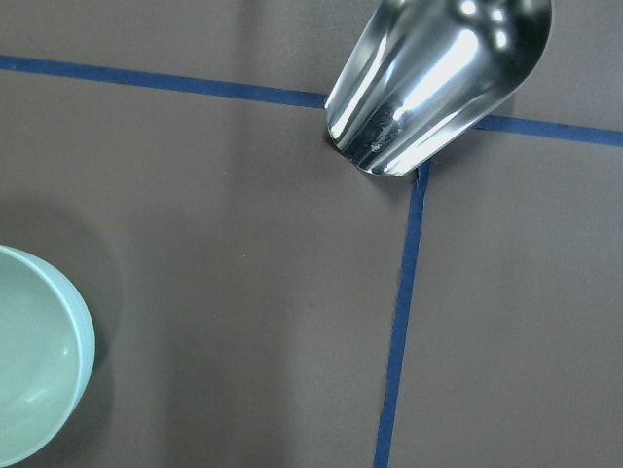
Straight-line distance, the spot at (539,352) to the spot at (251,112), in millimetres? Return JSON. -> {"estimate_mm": 257}
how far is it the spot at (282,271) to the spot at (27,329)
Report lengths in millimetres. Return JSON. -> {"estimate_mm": 182}
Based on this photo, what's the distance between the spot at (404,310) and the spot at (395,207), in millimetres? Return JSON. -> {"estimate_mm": 71}
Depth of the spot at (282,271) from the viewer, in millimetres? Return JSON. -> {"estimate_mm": 312}
